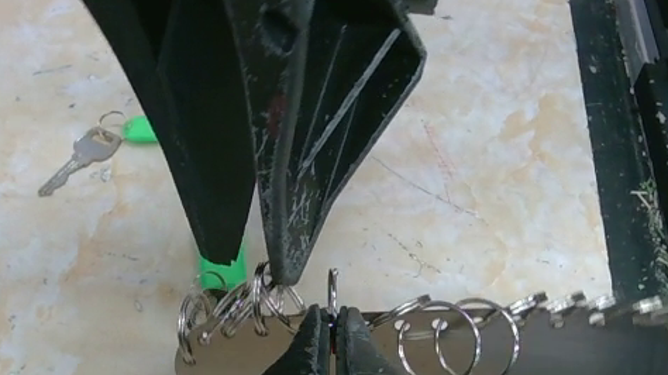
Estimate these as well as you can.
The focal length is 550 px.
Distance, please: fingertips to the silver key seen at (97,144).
22.5 centimeters
